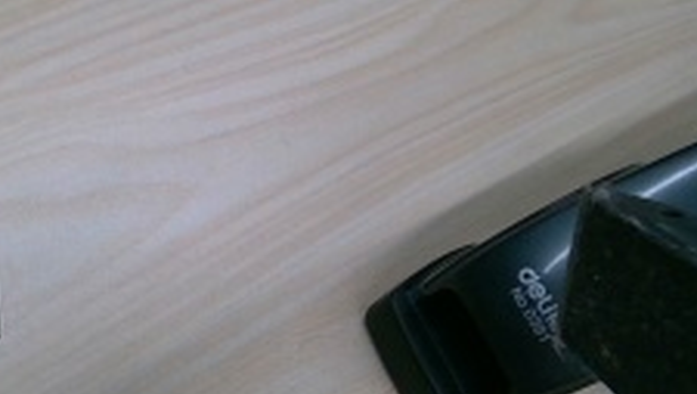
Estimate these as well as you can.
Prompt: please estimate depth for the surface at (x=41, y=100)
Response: 198 millimeters.

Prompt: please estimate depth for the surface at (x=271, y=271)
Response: 202 millimeters.

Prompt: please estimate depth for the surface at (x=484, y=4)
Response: 301 millimeters.

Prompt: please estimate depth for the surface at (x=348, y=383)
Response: 195 millimeters.

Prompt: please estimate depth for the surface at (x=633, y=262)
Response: 91 millimeters.

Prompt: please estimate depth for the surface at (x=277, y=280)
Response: 201 millimeters.

